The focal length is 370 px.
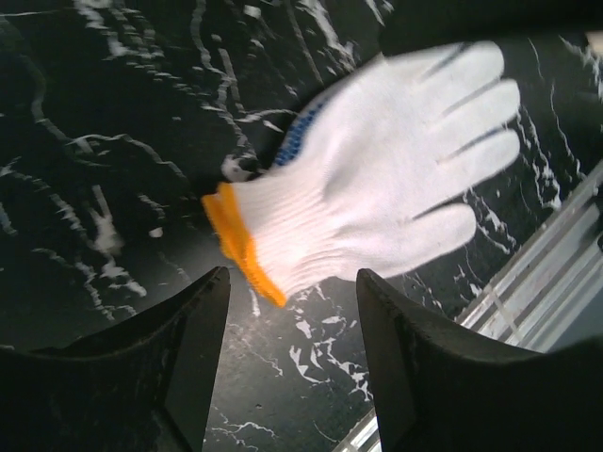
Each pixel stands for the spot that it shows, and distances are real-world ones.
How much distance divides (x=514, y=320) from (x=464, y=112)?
0.584 feet

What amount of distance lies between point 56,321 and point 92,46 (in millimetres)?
144

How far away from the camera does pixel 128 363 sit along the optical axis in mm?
62

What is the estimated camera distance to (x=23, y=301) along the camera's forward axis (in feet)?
0.62

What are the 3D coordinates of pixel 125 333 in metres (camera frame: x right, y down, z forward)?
(-0.037, 0.023, 0.080)

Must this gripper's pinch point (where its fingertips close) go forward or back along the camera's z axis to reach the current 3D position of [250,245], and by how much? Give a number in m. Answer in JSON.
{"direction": "forward", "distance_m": 0.052}

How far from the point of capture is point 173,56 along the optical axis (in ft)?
0.65

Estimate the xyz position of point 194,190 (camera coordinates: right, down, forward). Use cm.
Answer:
(-5.7, -2.2, 21.0)

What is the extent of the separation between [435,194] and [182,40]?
0.613 feet

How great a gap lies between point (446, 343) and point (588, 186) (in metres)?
0.34

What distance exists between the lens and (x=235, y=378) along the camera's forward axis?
0.23 metres

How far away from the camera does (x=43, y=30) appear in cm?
17.7

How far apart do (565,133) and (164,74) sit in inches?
12.22

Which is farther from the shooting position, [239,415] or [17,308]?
[239,415]

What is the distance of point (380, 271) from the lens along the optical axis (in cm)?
25.1

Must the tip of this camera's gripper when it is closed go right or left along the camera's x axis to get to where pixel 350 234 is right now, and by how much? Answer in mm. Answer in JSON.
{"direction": "right", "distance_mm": 36}

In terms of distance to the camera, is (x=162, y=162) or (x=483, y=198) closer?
(x=162, y=162)

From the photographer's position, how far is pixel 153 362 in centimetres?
7.2

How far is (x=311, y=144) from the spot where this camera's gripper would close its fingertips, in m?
0.09

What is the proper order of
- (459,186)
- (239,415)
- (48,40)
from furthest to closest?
(459,186), (239,415), (48,40)

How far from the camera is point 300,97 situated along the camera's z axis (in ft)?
0.73

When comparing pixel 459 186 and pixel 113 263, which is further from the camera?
pixel 459 186

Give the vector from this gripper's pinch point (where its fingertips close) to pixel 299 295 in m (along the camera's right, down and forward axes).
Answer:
(0.004, 0.024, 0.089)

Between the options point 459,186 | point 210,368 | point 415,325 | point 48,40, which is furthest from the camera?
point 459,186

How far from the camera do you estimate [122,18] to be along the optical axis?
187 millimetres

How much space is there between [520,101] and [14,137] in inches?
13.03

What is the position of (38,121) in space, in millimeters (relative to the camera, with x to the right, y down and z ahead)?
(-127, -53, 181)
